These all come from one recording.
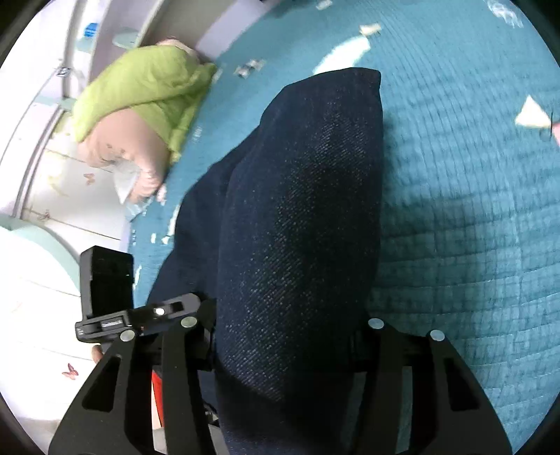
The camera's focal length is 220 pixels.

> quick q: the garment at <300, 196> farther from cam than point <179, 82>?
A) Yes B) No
B
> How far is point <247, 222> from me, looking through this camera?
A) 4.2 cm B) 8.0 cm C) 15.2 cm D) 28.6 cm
B
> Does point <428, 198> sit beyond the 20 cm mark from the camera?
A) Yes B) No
B
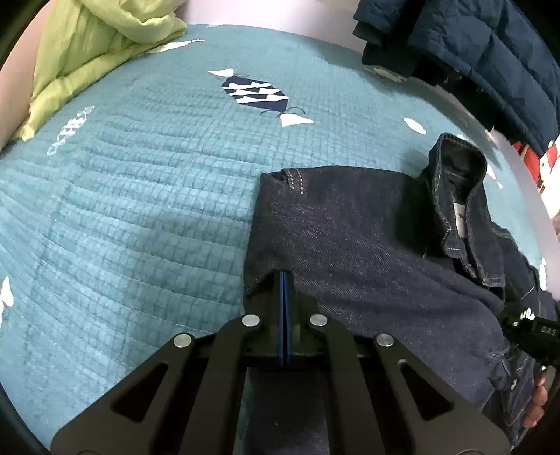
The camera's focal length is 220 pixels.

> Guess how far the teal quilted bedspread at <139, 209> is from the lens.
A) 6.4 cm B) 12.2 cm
B
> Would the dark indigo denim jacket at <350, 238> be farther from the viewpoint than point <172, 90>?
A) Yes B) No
B
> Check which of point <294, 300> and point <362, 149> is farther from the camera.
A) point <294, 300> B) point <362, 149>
B
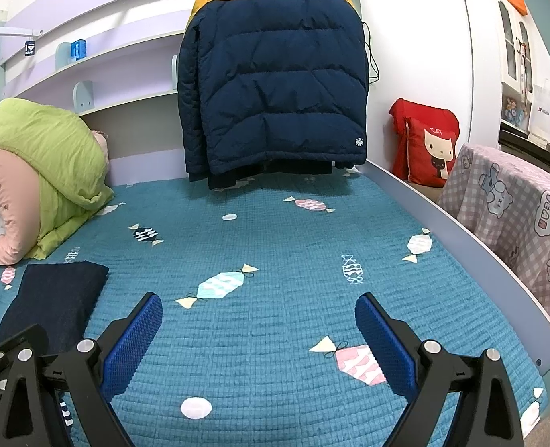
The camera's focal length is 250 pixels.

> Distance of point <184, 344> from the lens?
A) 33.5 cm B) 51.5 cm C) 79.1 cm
A
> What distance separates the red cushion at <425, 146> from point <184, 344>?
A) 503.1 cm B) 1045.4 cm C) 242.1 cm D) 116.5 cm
D
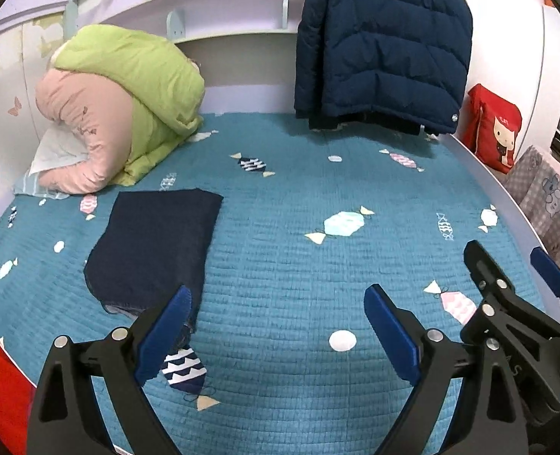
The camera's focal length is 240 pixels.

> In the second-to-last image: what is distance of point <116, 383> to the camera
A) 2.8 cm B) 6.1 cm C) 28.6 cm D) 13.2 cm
B
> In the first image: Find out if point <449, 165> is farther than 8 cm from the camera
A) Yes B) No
A
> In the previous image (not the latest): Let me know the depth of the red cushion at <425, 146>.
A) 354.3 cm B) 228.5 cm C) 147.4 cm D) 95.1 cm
D
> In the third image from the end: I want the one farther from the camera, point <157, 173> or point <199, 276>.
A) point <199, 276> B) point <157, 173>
B
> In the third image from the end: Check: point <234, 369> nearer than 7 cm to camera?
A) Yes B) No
A
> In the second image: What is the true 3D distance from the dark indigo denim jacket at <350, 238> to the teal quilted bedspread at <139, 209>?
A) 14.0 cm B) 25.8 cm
A
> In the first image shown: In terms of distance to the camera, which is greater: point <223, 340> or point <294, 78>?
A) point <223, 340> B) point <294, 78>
B
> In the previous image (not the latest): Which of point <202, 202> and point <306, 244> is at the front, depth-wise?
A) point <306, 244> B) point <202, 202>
A
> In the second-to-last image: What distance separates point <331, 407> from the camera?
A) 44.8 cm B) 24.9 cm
B
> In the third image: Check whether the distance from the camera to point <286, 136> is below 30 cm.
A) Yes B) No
B
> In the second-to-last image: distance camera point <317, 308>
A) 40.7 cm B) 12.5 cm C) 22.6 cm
A
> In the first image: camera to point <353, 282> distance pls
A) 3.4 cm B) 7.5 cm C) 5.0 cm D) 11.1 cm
B
